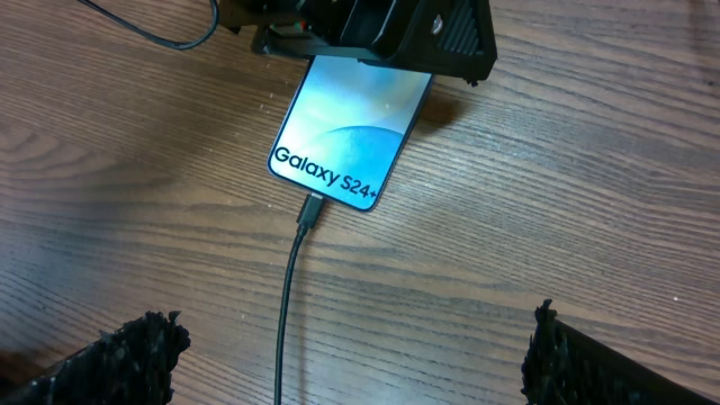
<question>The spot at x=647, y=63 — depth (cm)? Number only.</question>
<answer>21.7</answer>
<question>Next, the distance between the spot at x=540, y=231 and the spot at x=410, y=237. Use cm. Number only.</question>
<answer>8.1</answer>
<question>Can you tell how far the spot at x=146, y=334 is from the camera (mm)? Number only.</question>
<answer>82</answer>
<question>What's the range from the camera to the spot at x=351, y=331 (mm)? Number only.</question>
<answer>248</answer>
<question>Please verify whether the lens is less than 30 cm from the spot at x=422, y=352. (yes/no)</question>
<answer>yes</answer>
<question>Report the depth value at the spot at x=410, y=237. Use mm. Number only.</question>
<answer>242</answer>
